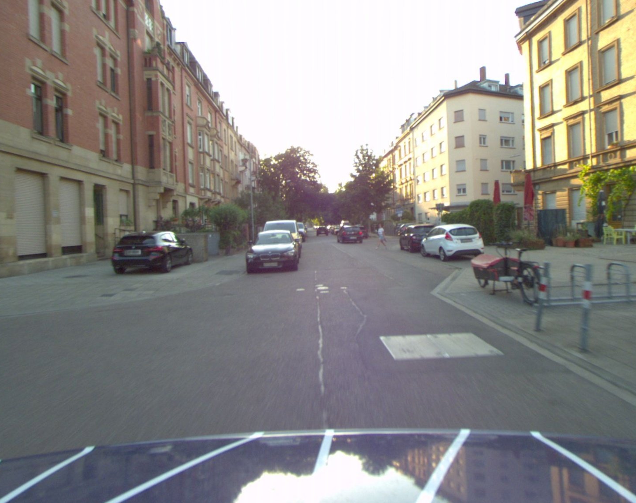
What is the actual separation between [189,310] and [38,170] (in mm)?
11382

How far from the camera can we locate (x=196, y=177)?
36.4 metres

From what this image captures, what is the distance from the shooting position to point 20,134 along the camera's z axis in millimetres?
14438

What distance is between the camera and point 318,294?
976cm

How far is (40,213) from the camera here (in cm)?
1587

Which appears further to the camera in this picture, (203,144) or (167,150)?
(203,144)

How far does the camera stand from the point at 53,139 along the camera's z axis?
641 inches

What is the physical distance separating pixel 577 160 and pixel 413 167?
38124mm

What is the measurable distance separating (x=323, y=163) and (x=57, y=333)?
6036cm

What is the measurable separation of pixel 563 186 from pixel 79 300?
90.3 ft

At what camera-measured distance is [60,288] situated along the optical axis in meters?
12.1

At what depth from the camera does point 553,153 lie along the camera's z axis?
26.7m

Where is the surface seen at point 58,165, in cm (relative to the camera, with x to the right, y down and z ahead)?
(-1049, -352, 1642)

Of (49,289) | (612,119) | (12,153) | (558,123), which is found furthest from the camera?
(558,123)

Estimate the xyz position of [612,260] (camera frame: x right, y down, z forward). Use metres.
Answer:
(10.05, 0.28, 13.32)

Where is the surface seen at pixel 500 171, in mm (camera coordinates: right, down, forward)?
(21617, -9387, 45990)

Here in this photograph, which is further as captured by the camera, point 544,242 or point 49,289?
point 544,242

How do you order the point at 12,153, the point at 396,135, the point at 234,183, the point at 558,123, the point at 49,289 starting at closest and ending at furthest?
the point at 49,289
the point at 12,153
the point at 558,123
the point at 234,183
the point at 396,135

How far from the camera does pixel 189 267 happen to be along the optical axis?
16633mm

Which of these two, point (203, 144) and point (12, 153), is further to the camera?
point (203, 144)

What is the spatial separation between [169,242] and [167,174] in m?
13.0

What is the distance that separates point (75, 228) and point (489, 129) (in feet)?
140

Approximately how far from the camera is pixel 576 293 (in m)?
8.43
